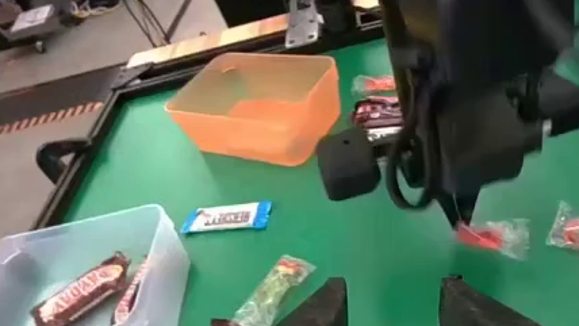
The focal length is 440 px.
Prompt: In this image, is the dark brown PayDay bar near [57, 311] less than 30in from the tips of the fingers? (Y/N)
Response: Y

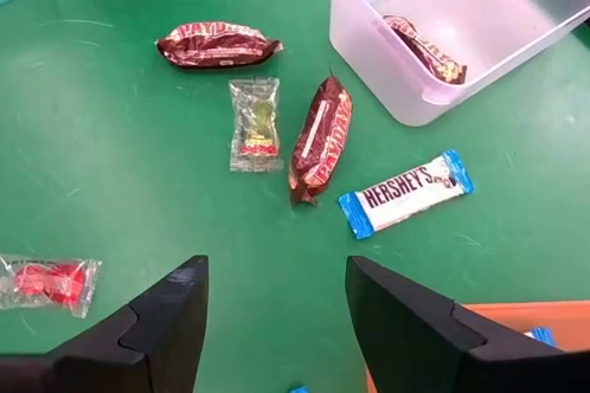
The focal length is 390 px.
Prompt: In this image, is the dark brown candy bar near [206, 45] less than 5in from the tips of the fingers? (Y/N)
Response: N

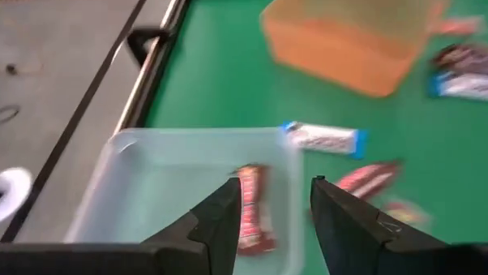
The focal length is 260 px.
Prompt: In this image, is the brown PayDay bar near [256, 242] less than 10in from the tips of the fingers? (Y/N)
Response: Y

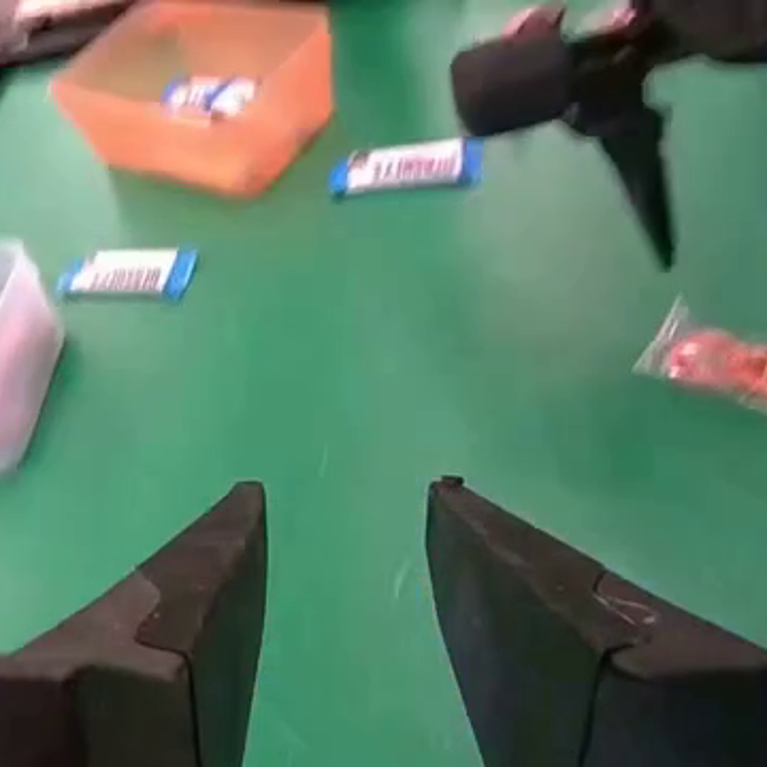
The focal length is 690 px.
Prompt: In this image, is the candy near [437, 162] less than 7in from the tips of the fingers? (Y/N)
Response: N

